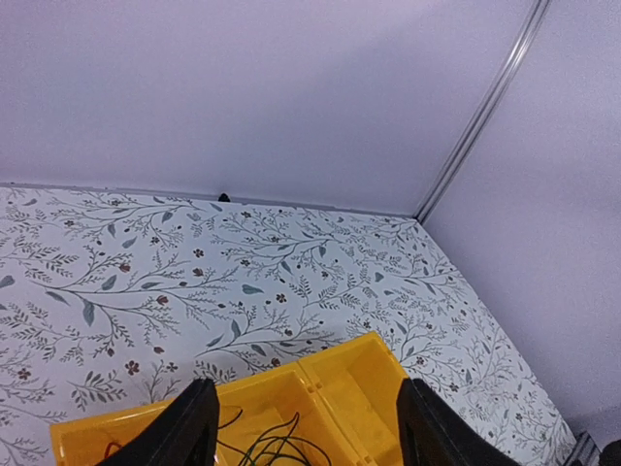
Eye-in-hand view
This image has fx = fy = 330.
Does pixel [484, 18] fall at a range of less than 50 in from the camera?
Yes
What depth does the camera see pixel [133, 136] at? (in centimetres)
The camera is 48.8 cm from pixel [133, 136].
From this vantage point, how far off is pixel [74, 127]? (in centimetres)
About 43.0 cm from the camera.
